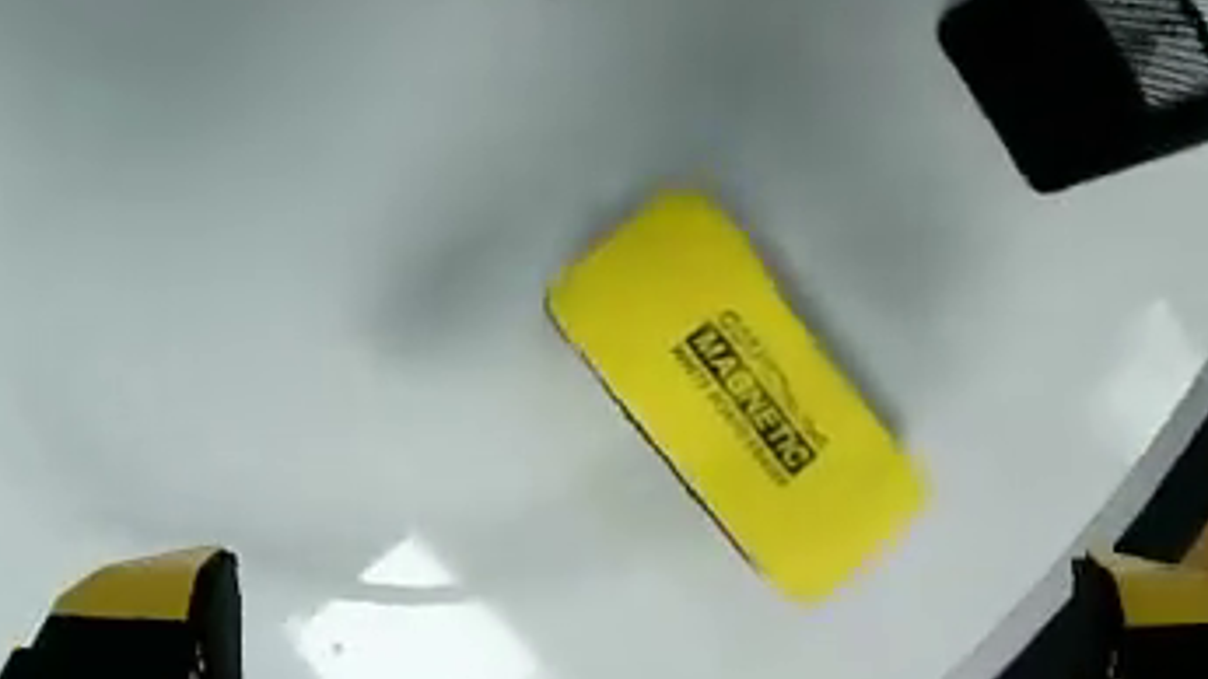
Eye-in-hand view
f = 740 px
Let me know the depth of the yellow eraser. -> 18 centimeters
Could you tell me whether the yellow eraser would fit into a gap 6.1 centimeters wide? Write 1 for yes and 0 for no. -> 1
